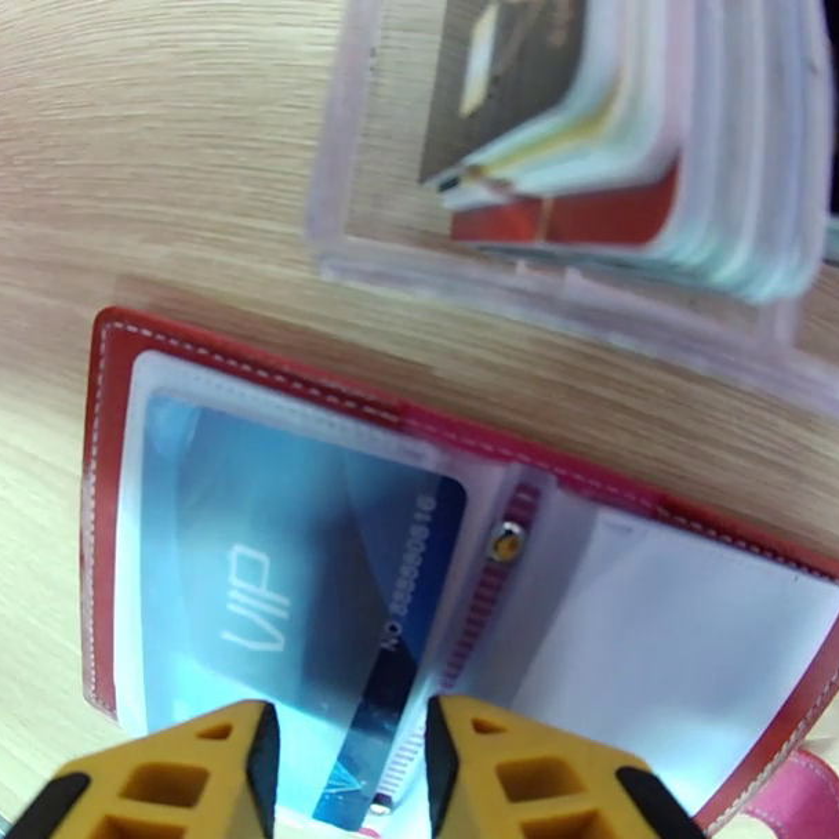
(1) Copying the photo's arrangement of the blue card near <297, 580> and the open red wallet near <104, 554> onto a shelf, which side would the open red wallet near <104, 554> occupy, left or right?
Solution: left
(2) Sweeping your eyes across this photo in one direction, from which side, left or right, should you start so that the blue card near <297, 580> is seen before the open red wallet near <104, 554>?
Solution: right
